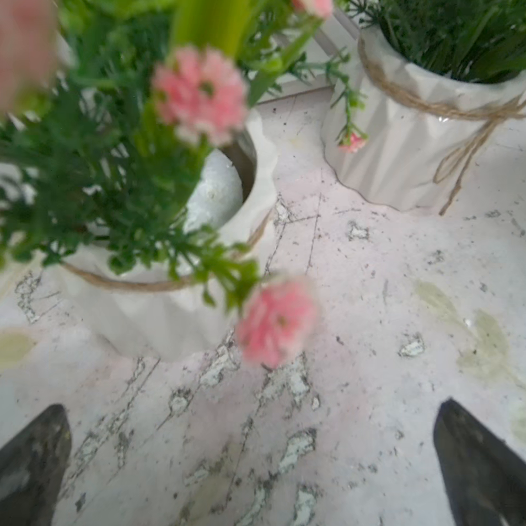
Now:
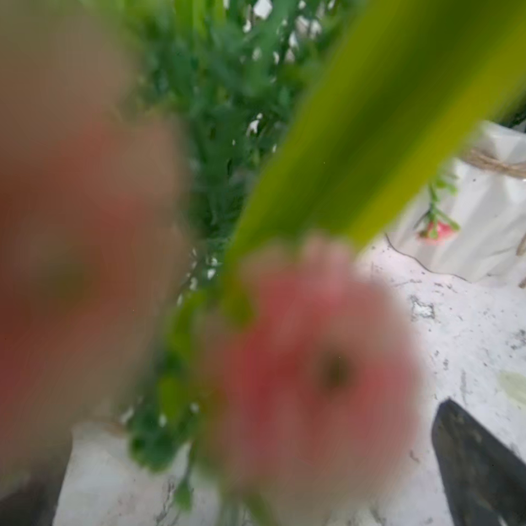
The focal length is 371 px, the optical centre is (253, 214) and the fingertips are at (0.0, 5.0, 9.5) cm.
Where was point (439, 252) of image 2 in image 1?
[375, 184]
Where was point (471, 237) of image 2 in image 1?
[400, 169]
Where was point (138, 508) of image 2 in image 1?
[112, 375]
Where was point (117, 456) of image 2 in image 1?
[94, 340]
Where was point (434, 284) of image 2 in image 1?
[371, 213]
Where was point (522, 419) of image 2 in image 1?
[429, 315]
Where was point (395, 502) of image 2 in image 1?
[321, 371]
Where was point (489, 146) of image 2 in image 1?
[414, 87]
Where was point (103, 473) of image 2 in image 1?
[82, 350]
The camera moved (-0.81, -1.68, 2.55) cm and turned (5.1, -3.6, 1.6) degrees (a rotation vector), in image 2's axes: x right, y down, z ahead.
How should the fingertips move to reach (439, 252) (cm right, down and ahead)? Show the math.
Match in image 1: (375, 184)
Lens distortion: small, but non-square pixels can throw off triangulation
Depth by eye ≈ 18.0 cm
Right of the camera = (x − centre x) × depth / focal length = (439 − 253) × 18.0 / 371 = 9.0 cm
Down from the camera = (y − centre y) × depth / focal length = (252 − 214) × 18.0 / 371 = 1.8 cm
Offset = (right, down, depth) − fingertips = (9.0, 1.8, 18.0) − (0.0, 5.0, 9.5) = (9.0, -3.2, 8.5) cm
If I closed now, would that point be between the fingertips? no
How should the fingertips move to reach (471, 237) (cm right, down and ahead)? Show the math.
Match in image 1: (400, 169)
Lens distortion: small
Without the rotation = (400, 169) rotated by (-5.1, 3.6, -1.6) degrees = (426, 197)
Disparity in x = 426 − 471 = -45 px
Pixels from centre = 426 − 253 = 173 px
Depth = (focal length × move right − pixels from centre × move ahead) / disparity = (371 × (-0.81) − 173 × 2.55) / (-45) = (-300.51 − 441.15) / (-45) = -741.66 / (-45) = 16.5 cm
Right of the camera = (x − centre x) × depth / focal length = (471 − 253) × 16.5 / 371 = 9.7 cm
Down from the camera = (y − centre y) × depth / focal length = (237 − 214) × 16.5 / 371 = 1.0 cm
Offset = (right, down, depth) − fingertips = (9.7, 1.0, 16.5) − (0.0, 5.0, 9.5) = (9.7, -4.0, 7.0) cm
If I closed now, would that point be between the fingertips? no
